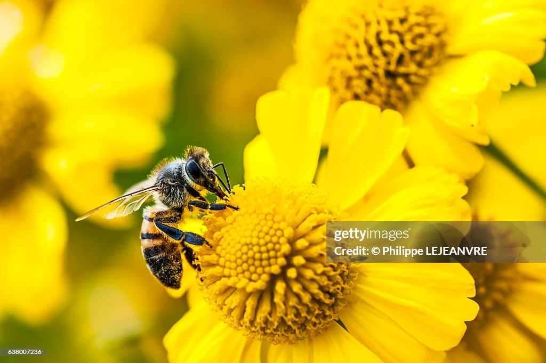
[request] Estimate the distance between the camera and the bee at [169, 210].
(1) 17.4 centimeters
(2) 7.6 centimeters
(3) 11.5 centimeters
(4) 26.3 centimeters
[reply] (2) 7.6 centimeters
